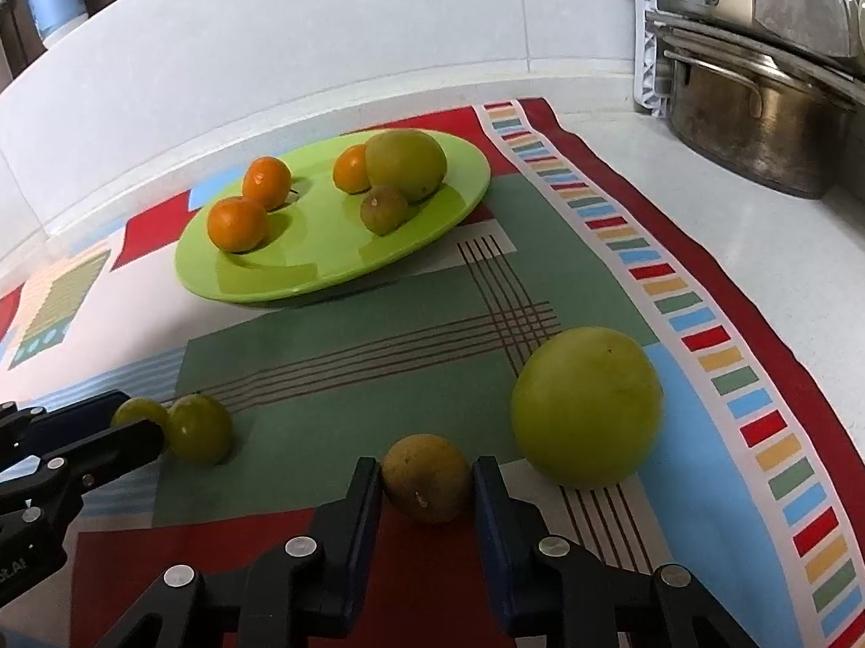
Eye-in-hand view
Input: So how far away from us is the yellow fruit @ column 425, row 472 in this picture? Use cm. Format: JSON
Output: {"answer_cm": 10.5}
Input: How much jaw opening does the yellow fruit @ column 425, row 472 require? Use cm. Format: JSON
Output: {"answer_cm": 2.4}
